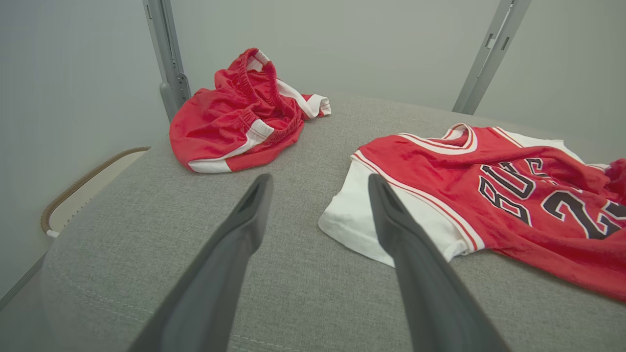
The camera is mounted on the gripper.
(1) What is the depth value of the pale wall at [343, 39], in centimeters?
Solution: 72.2 centimeters.
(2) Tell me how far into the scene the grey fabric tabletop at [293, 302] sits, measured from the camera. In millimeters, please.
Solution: 190 millimeters from the camera.
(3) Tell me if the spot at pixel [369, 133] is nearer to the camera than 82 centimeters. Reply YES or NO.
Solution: YES
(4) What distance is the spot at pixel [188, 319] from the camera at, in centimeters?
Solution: The spot at pixel [188, 319] sits about 5.5 centimeters away.
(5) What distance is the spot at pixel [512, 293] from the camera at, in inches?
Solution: 7.9 inches, roughly.
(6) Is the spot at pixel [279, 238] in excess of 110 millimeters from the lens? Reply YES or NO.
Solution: YES
